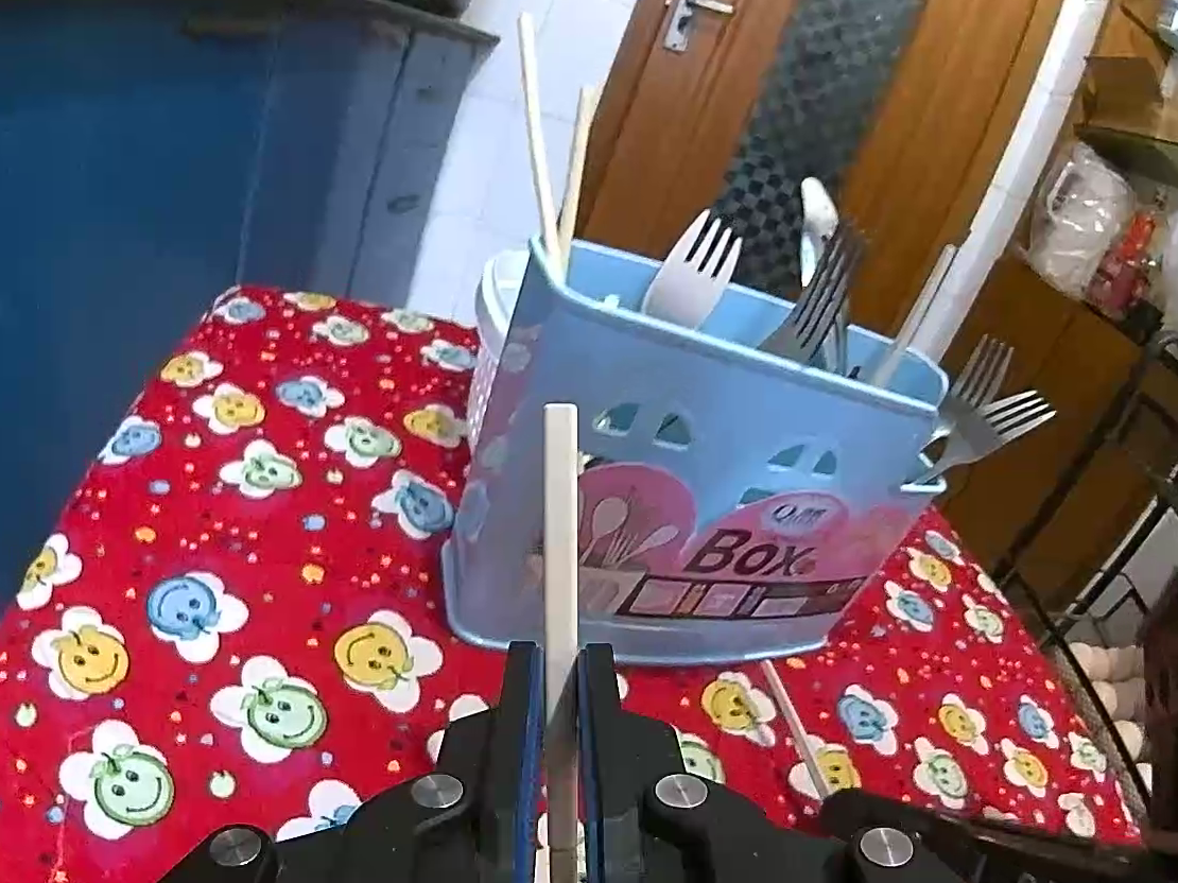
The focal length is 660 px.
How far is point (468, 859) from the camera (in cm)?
7.4
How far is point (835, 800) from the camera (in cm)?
20.3
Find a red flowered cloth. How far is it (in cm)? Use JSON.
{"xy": [228, 639], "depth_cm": 20.9}
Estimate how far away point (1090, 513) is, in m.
0.71
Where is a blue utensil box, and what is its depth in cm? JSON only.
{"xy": [747, 496], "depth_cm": 21.2}
